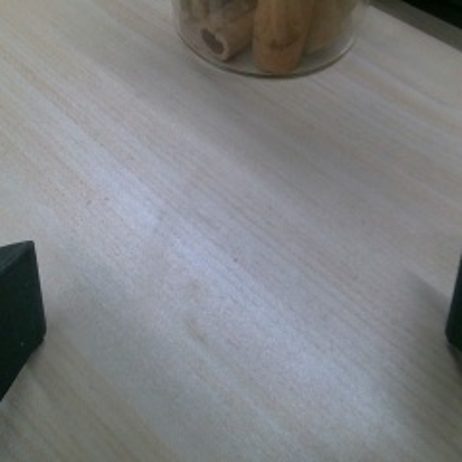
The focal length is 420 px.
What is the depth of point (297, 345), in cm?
9.5
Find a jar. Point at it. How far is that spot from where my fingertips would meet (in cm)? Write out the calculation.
Where the fingertips would meet: pixel (240, 255), depth: about 11.2 cm
Jar: pixel (262, 37), depth: about 12.1 cm
Ahead = object depth - fingertip depth = 12.1 - 11.2 = 0.9 cm
Right of the fingertips: about 0.7 cm
Down from the fingertips: about -6.2 cm
Straight-line distance = sqrt(ahead^2 + right^2 + down^2) = sqrt(0.9^2 + 0.7^2 + (-6.2)^2) = 6.3 cm
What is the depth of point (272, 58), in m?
0.126
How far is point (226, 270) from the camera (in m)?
0.103
